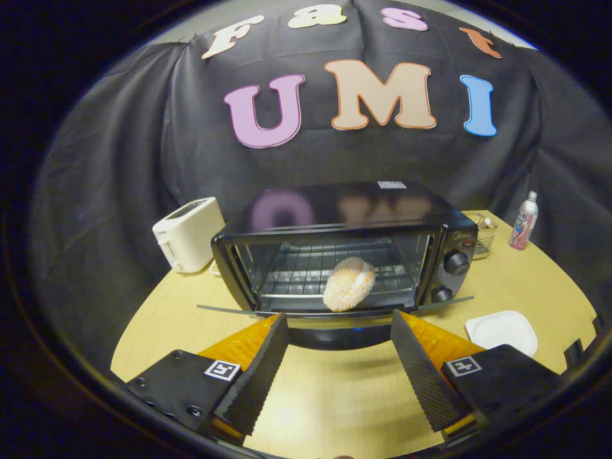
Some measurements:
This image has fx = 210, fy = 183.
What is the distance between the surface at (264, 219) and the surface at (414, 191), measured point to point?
Close to 10 in.
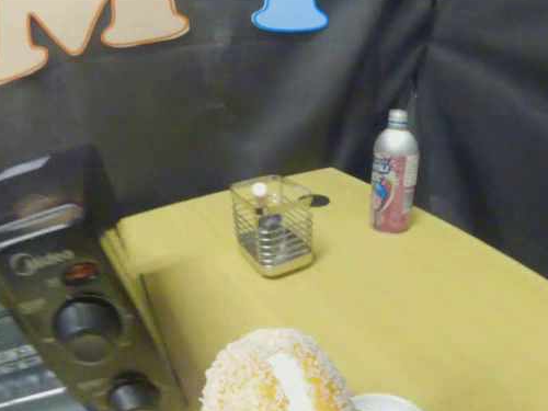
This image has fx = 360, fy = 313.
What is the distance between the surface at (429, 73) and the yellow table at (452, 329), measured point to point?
Close to 31 in.
